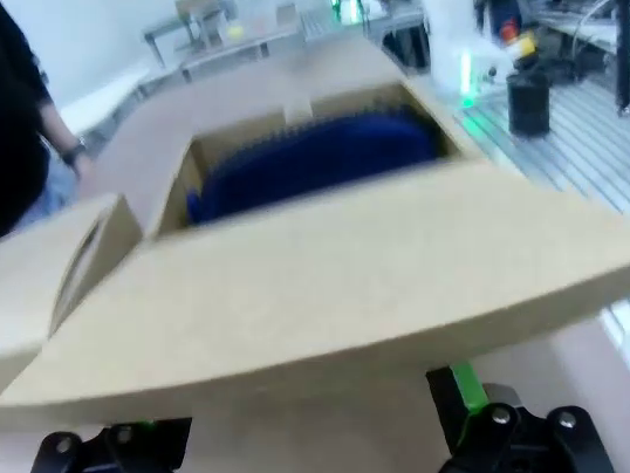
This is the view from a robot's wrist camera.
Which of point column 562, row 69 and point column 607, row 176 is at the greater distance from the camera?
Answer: Point column 562, row 69.
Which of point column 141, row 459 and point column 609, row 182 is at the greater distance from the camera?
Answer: Point column 609, row 182.
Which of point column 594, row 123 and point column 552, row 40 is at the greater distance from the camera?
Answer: Point column 552, row 40.
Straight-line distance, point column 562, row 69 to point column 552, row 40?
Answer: 14.8 centimetres.
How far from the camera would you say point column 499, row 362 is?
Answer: 23.9 centimetres.
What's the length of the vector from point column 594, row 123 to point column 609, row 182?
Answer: 20.1 centimetres.
